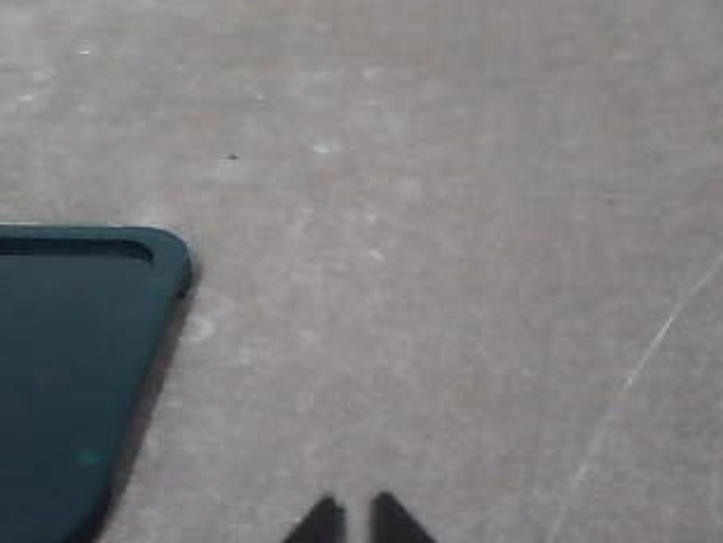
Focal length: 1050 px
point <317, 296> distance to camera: 0.364 m
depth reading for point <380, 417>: 0.310 m
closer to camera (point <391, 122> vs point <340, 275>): Point <340, 275>
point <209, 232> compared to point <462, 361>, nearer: Point <462, 361>
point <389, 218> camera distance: 0.406 m
